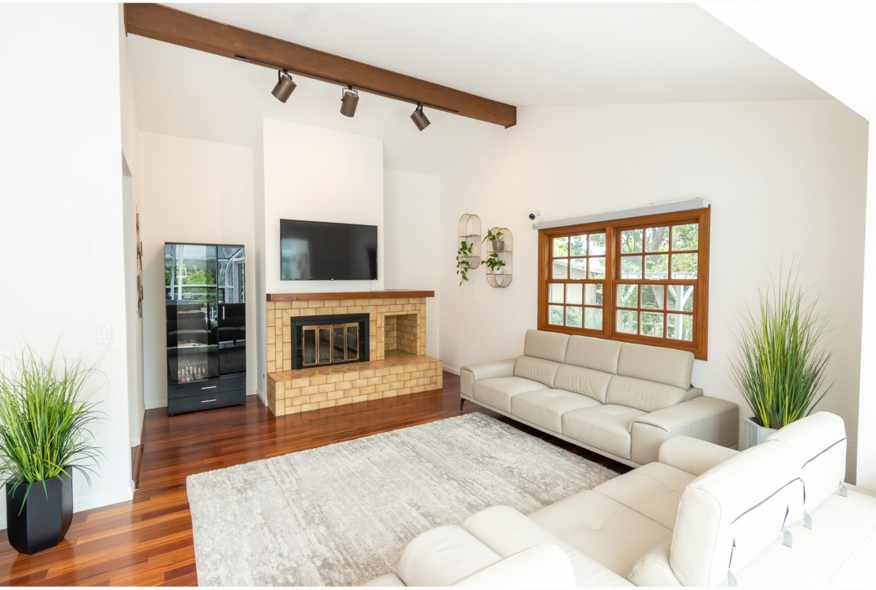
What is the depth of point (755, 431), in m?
2.801
